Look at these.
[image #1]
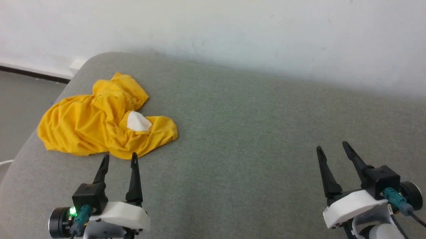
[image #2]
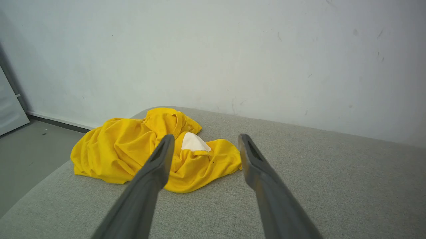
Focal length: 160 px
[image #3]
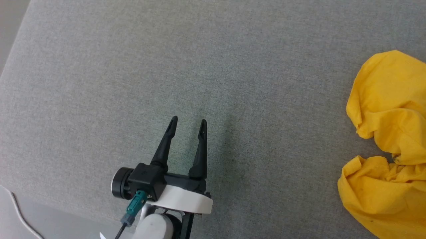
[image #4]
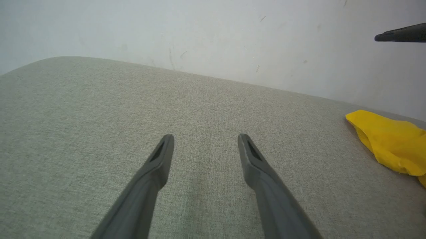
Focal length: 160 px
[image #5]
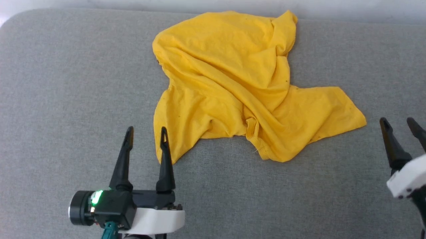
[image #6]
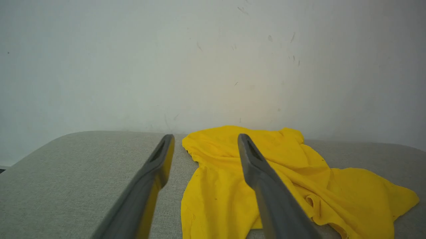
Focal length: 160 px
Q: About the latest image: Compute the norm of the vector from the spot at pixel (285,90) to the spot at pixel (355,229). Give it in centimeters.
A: 40.5
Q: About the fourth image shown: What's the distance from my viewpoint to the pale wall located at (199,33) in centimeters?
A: 45.4
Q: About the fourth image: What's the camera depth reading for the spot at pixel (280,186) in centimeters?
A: 6.7
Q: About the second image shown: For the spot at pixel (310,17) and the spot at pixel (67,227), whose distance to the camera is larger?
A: spot at pixel (310,17)
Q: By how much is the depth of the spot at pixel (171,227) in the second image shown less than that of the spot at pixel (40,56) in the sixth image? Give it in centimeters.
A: 29.4
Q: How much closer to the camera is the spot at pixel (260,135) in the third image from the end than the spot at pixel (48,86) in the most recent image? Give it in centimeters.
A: 33.5
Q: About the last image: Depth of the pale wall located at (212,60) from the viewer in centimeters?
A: 49.9
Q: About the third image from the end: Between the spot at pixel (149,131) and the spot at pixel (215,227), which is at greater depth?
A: spot at pixel (149,131)
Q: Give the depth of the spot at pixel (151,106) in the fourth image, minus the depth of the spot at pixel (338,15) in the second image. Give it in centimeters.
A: -20.3
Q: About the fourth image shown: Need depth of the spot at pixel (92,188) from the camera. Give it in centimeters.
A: 13.7
